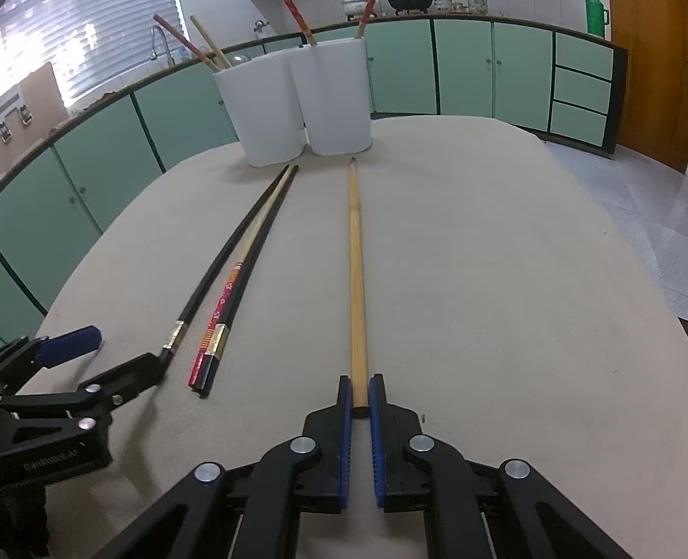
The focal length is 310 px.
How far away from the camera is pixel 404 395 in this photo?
117 mm

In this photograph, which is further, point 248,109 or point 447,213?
point 248,109

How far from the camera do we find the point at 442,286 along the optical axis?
0.506 ft

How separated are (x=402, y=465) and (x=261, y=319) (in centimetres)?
11.3

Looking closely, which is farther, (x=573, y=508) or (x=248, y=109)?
(x=248, y=109)

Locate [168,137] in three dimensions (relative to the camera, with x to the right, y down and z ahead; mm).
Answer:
(-861, -706, 1223)

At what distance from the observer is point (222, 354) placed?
0.149m

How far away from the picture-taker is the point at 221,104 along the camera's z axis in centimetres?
139.7

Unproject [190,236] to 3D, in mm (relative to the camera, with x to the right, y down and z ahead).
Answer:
(-134, -40, 246)

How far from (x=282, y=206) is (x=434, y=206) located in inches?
4.70

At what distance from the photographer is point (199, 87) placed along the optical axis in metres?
1.250

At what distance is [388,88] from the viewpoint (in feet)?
6.003

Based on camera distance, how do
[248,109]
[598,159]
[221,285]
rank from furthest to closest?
[598,159] > [248,109] > [221,285]

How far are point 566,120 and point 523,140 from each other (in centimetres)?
175.3

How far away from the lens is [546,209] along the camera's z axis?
0.618ft

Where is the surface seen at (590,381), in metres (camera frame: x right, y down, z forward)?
(0.108, 0.043, 0.098)

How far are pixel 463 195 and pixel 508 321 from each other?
0.385ft

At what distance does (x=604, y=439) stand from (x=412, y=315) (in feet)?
0.355

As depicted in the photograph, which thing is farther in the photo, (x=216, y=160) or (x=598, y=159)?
(x=598, y=159)

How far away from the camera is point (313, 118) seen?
279 mm

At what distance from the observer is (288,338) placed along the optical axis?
0.149 meters

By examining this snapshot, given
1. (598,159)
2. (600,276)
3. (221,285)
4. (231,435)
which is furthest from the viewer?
(598,159)

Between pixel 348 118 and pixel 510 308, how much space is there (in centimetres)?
23.4
